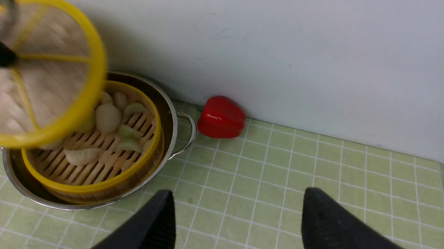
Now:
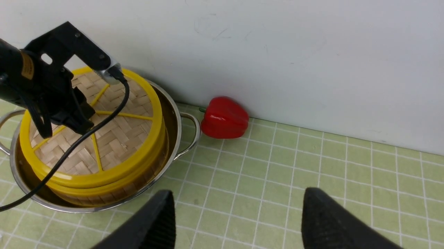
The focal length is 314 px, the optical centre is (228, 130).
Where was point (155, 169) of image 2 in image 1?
[150, 166]
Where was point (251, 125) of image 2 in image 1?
[247, 125]
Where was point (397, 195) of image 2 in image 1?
[390, 199]
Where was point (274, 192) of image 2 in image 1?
[268, 193]
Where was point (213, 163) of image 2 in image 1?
[208, 163]
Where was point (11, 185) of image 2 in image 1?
[4, 180]
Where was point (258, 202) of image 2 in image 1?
[252, 202]
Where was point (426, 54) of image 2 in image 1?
[423, 60]
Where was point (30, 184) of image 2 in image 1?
[22, 180]
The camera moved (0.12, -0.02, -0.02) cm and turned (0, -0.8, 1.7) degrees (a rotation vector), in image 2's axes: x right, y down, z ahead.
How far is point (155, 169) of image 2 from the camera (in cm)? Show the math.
In image 1: (150, 166)
Lens distortion: small
Without the rotation = (150, 166) rotated by (0, 0.8, -1.7) degrees = (156, 168)
Shift in x = 156 - 155 = 1 px, too small to triangulate
Estimated depth ≈ 52.0 cm
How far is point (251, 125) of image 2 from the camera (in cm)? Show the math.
In image 1: (247, 125)
Lens distortion: small
Without the rotation = (247, 125) rotated by (0, 0.8, -1.7) degrees = (251, 124)
Shift in y = 124 - 125 = -1 px, too small to triangulate
Estimated depth ≈ 64.9 cm
